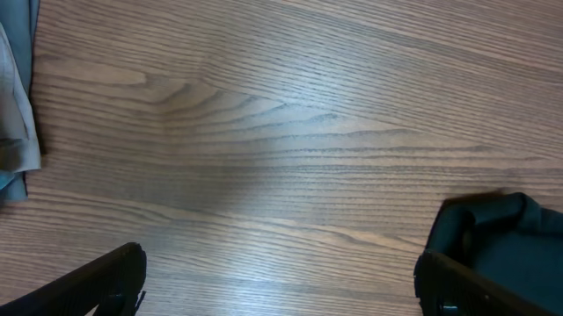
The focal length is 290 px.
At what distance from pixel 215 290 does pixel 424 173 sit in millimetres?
263

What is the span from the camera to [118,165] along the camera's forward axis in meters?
0.273

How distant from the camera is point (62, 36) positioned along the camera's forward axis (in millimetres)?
248

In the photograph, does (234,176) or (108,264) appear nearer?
(108,264)

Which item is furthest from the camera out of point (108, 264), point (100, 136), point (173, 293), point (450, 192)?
point (450, 192)

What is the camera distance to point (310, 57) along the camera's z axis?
11.03 inches

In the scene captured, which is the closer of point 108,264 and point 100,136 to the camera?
point 108,264

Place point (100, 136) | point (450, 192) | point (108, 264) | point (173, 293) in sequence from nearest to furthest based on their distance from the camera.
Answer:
point (108, 264) < point (100, 136) < point (173, 293) < point (450, 192)

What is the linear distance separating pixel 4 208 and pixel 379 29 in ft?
1.310

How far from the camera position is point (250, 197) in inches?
11.62

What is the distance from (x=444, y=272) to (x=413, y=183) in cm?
25.9

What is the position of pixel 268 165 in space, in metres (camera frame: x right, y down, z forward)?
(-0.015, 0.007, 0.292)

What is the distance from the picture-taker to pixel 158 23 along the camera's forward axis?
25.7cm

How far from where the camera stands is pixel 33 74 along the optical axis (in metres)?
0.250

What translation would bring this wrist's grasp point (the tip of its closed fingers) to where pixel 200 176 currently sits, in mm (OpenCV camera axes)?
(-82, -16, 190)

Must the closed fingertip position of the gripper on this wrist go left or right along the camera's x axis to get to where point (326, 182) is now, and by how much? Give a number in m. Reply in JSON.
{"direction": "right", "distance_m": 0.047}

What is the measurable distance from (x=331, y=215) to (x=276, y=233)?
0.204 ft

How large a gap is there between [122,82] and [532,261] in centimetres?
44.4

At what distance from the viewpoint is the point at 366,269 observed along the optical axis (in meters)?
0.328

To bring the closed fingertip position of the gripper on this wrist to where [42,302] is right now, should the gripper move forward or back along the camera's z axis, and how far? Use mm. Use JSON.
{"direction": "back", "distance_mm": 38}

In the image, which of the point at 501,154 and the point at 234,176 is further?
the point at 501,154

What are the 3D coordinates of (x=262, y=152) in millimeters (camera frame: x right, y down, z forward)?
(-21, -7, 289)

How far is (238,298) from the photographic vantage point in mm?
313

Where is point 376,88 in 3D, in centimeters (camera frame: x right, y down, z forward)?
(9.6, -7.3, 29.4)

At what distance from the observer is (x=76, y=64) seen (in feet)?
0.831

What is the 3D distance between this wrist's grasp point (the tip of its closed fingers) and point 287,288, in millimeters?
249

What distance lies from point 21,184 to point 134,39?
0.169m
